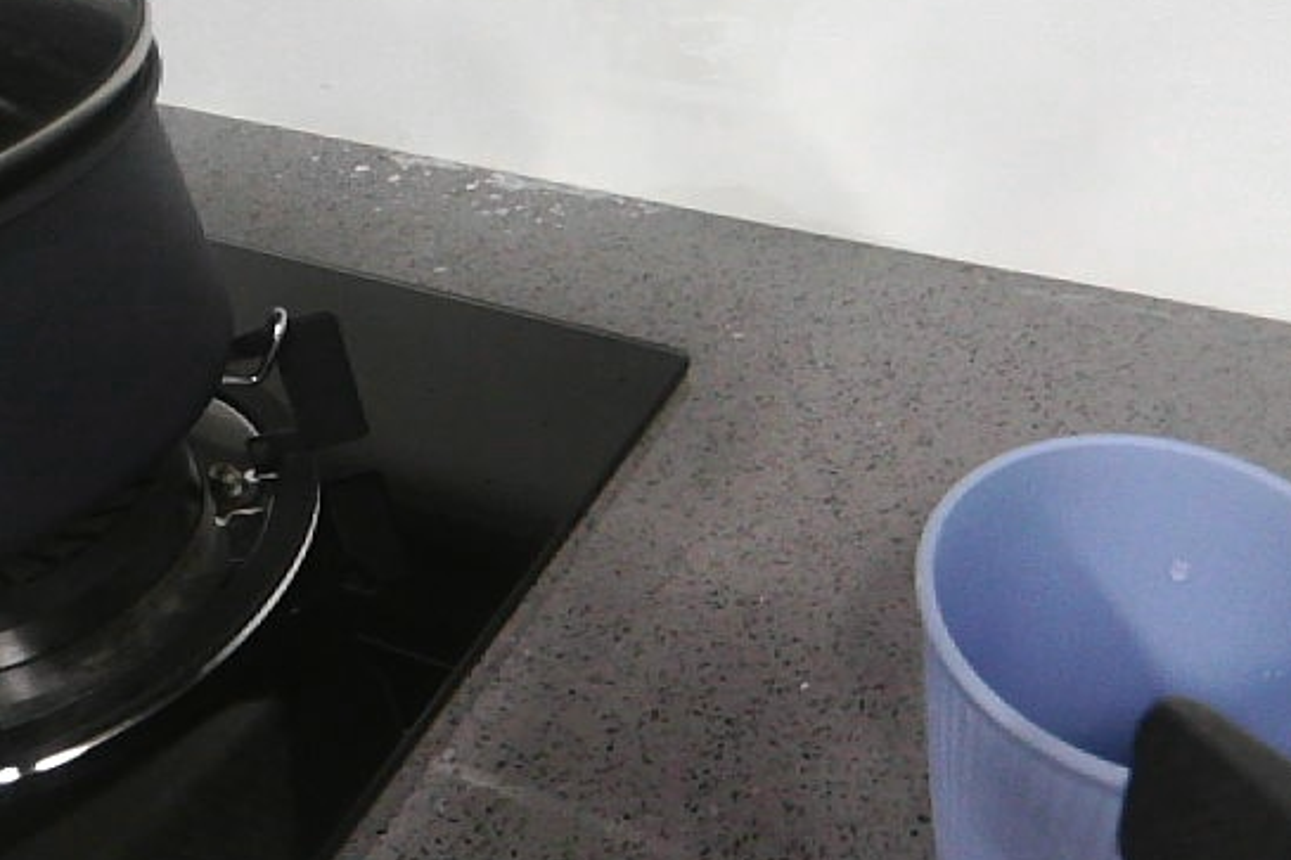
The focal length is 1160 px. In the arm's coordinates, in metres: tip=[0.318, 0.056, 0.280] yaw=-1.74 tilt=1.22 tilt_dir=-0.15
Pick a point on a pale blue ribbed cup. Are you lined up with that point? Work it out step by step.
Pale blue ribbed cup: at (1105, 576)
Going straight down, the gripper lands: below the image
Error right in the image ≈ 0.073 m
Error up in the image ≈ 0.096 m
Image right, in the arm's axes = (cos(yaw), sin(yaw)) = (cos(-1.74), sin(-1.74)) = (-0.168, -0.986)
Image up, in the arm's axes = (-sin(yaw), cos(yaw)) = (0.986, -0.168)
Move = error right × image right + error up × image up = 0.073 × (-0.168, -0.986) + 0.096 × (0.986, -0.168) = (0.082, -0.088) m
New position = tip + move = (0.318, 0.056) + (0.082, -0.088) = (0.400, -0.032) m
Distance to move = √(0.082² + (-0.088)²) = 0.120 m
Lined up (within 0.02 m)? 0.120 ≥ 0.02, so no
